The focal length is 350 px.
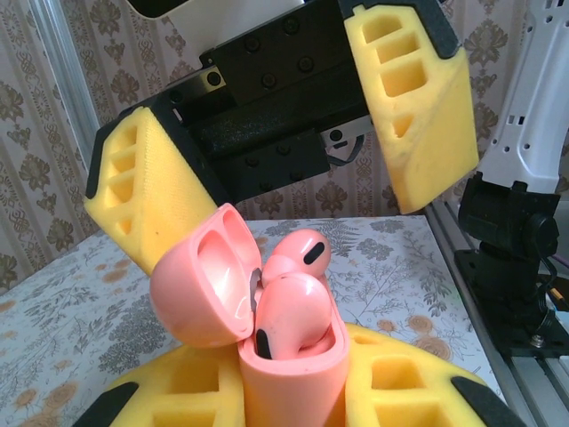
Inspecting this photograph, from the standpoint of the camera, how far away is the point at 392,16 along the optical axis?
0.101 metres

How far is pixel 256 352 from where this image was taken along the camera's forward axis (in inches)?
2.50

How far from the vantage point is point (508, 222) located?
1.145ft

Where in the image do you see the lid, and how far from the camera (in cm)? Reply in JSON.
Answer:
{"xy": [197, 285], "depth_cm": 5.6}

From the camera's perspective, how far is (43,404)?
355 millimetres

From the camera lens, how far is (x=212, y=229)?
0.244ft

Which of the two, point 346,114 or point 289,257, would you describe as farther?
point 346,114

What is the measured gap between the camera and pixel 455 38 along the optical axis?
0.088m

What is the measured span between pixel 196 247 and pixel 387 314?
0.403 metres

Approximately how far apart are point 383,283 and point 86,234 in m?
0.677

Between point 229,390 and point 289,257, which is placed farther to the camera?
point 289,257

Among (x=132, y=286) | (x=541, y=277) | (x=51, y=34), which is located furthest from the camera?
(x=51, y=34)

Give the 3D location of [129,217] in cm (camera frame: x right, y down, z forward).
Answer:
(-4.8, 0.1, 10.4)

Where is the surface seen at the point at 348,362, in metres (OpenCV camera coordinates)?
(0.011, 0.027, 0.062)

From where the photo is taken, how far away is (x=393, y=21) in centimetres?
10.2

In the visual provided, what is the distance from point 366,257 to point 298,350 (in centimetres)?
50.2

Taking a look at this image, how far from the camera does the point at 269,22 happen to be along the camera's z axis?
12.8cm

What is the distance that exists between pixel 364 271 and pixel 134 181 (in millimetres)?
446

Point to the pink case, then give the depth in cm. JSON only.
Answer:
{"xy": [293, 366], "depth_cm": 5.8}
